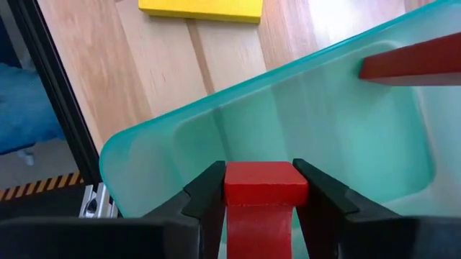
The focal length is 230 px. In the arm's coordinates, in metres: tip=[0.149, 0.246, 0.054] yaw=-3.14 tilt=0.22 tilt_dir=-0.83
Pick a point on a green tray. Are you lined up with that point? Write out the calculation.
Green tray: pixel (288, 122)
Spot straight below the gripper: (256, 169)
Offset right in the picture ≈ 0.018 m
Offset up in the picture ≈ 0.014 m
Picture right, in the arm's axes = (cos(yaw), sin(yaw)) = (cos(-3.14), sin(-3.14)) = (-1.000, -0.002)
Picture up, in the arm's axes = (-sin(yaw), cos(yaw)) = (0.002, -1.000)
Move = offset right * picture right + offset up * picture up = 0.018 * (-1.000, -0.002) + 0.014 * (0.002, -1.000) = (-0.018, -0.014) m
Goal = tip + move = (0.149, 0.246) + (-0.018, -0.014) = (0.131, 0.232) m
Length of the move = sqrt((-0.018)^2 + (-0.014)^2) = 0.023 m
Lined up (within 0.02 m)? 0.023 >= 0.02, so no
